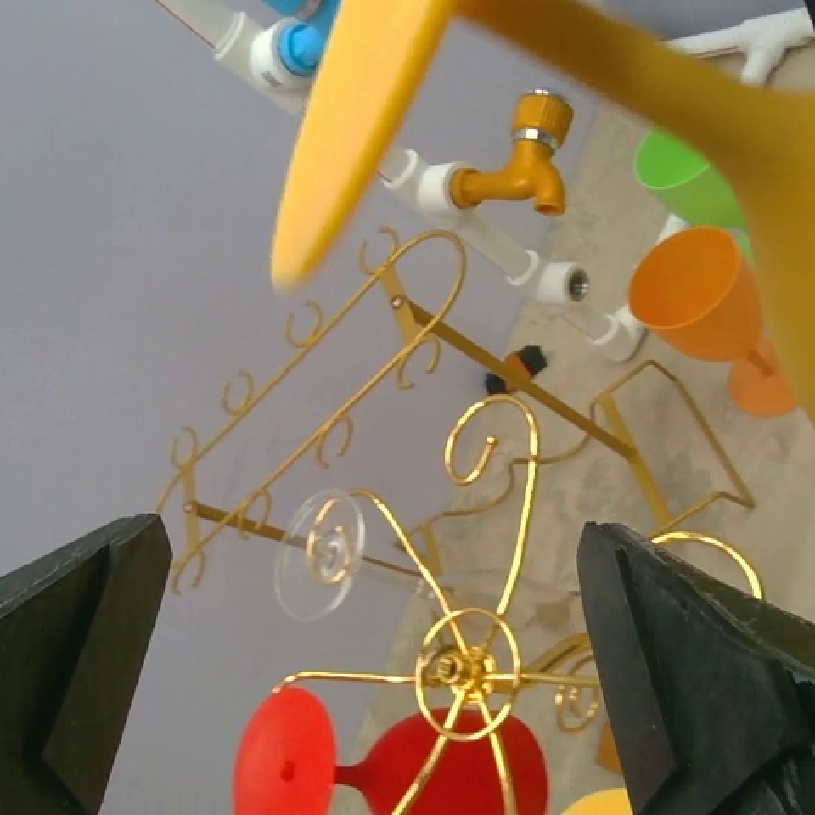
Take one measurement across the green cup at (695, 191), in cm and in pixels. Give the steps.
Actual size ≈ 10.2 cm
Edge pixels: (642, 141), (732, 226)
Size in the image = √((732 − 642)² + (226 − 141)²) = 124 px
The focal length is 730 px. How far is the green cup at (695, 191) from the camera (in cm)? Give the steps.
Depth = focal length × actual size ÷ size in the image = 730 × 10.2 ÷ 124 = 60.0 cm
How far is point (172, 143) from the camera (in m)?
0.611
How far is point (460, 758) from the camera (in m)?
0.381
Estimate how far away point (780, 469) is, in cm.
57.8
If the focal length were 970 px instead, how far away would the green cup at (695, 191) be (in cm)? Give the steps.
Depth = focal length × actual size ÷ size in the image = 970 × 10.2 ÷ 124 = 79.8 cm
